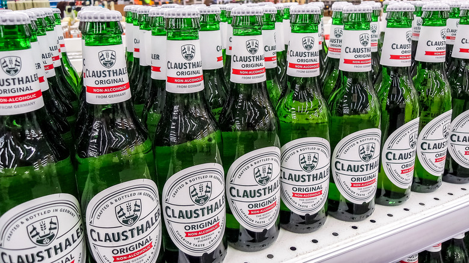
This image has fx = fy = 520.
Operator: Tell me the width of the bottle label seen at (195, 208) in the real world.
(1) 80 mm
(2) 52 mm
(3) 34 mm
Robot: (2) 52 mm
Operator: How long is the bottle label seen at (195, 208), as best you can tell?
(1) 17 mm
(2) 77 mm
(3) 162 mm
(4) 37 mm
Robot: (2) 77 mm
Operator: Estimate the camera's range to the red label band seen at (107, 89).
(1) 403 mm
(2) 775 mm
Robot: (1) 403 mm
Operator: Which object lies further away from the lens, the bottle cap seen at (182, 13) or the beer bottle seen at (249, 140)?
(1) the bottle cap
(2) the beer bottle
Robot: (2) the beer bottle
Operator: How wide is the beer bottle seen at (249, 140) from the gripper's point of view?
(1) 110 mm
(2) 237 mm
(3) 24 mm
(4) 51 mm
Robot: (4) 51 mm
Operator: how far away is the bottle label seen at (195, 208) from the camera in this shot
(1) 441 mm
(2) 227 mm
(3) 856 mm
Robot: (1) 441 mm
